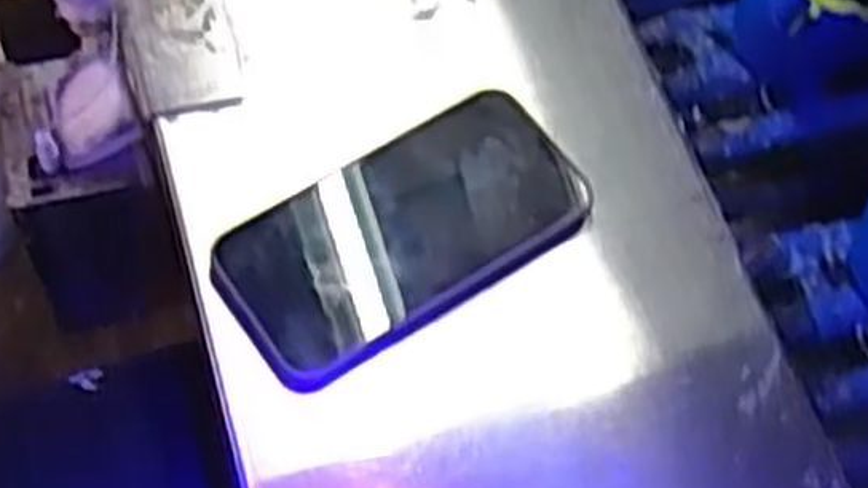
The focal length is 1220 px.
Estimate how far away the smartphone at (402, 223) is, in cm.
53.9
